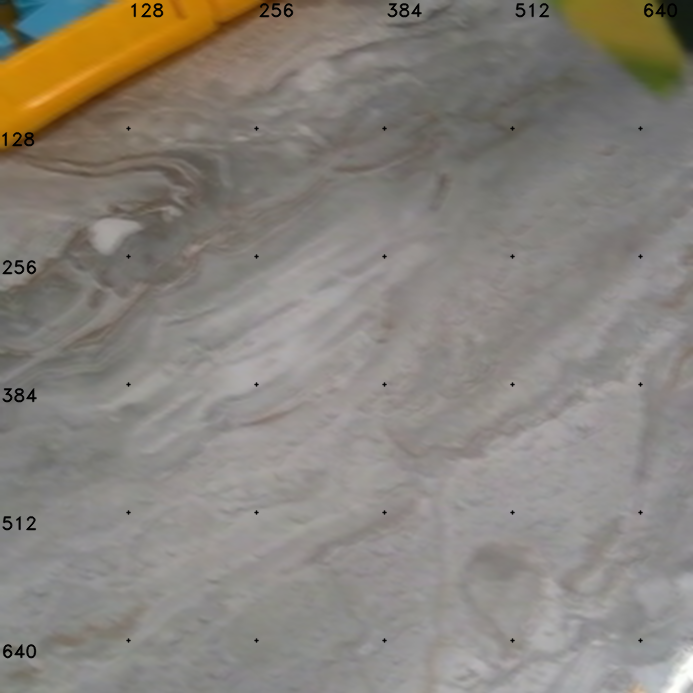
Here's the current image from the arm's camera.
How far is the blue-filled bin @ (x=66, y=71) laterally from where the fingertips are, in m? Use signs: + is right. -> -0.128
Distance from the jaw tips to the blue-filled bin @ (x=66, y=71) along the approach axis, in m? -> 0.289
